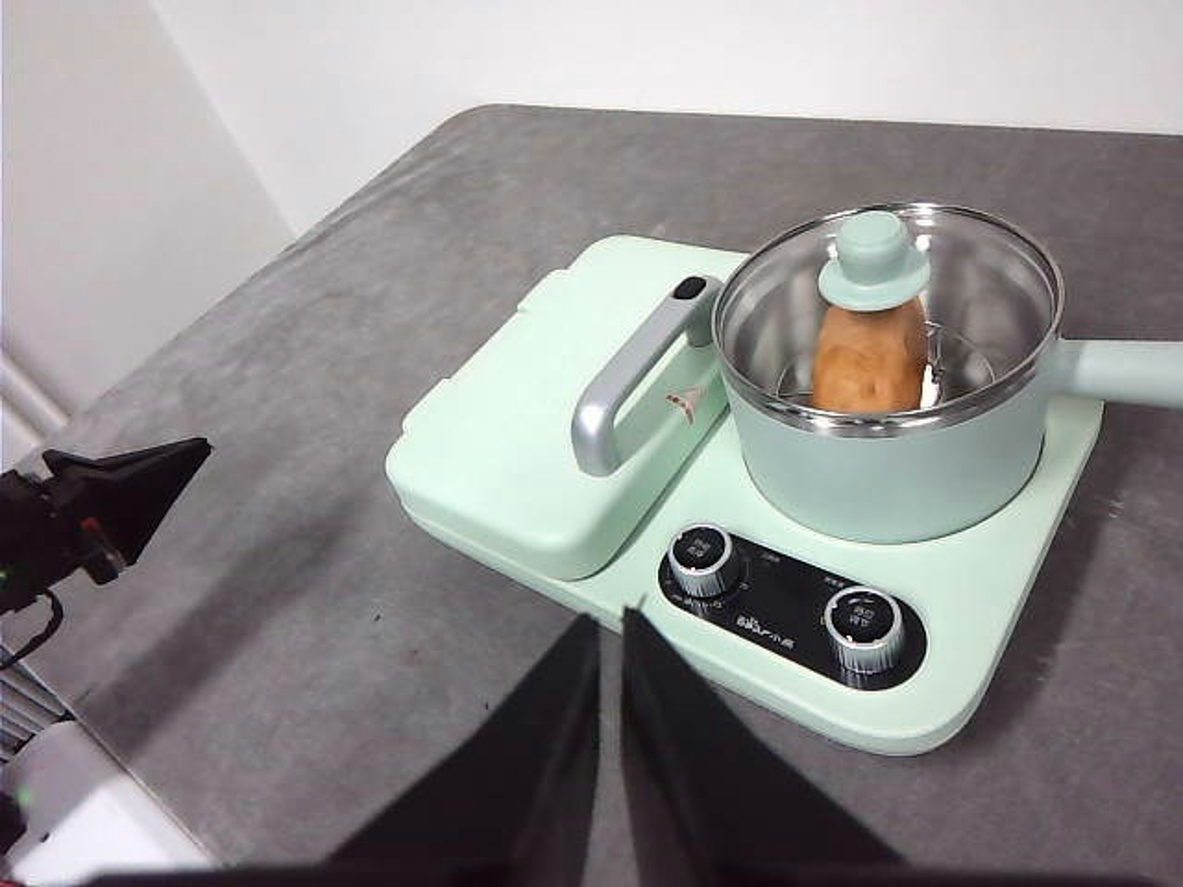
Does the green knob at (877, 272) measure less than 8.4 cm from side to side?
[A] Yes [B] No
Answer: A
